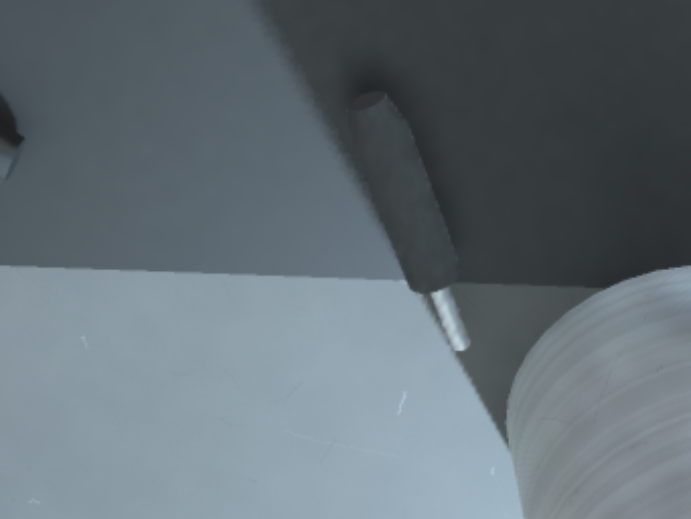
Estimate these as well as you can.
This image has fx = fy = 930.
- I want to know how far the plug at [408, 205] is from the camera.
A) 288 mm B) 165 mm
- B) 165 mm
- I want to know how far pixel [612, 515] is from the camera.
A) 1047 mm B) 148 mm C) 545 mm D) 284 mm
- B) 148 mm
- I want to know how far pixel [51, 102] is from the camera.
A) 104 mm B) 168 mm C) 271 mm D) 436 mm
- B) 168 mm
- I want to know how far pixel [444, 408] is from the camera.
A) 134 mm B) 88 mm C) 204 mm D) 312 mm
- C) 204 mm
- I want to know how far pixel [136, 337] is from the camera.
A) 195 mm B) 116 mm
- A) 195 mm
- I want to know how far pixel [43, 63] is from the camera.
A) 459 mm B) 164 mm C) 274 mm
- B) 164 mm
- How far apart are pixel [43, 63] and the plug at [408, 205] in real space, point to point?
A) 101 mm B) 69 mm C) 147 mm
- B) 69 mm
